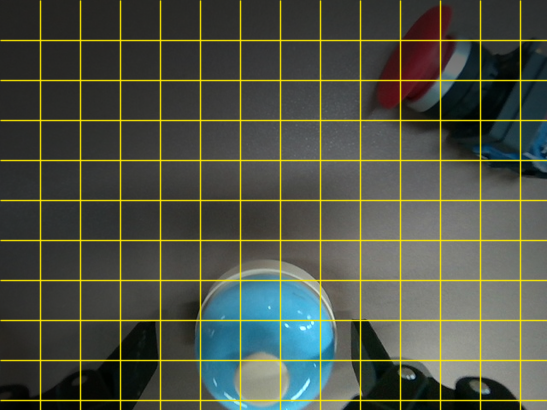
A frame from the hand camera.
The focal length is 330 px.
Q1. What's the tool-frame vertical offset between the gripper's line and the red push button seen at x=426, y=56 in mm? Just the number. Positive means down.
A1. -114

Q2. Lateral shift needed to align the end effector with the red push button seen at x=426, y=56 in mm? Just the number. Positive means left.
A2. -60

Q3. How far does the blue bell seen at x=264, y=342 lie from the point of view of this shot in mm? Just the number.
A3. 121

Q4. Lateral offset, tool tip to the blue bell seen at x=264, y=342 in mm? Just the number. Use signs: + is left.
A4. -6

